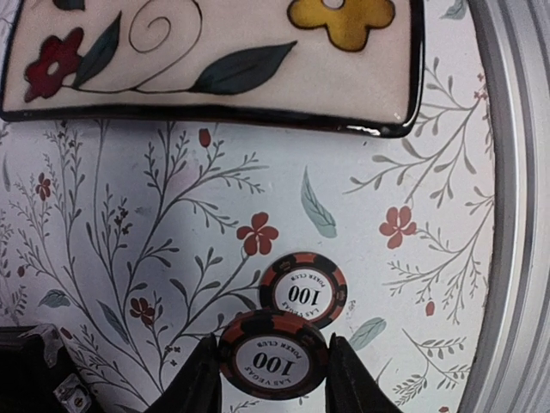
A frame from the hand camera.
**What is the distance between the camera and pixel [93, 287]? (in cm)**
Looks like 13.4 centimeters.

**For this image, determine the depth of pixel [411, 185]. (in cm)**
12.2 centimeters from the camera.

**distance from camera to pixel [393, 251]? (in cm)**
Estimated at 12.5 centimeters.

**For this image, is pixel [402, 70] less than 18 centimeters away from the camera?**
yes

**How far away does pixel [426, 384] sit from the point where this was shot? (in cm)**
13.3 centimeters, roughly.

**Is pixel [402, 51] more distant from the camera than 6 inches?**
no

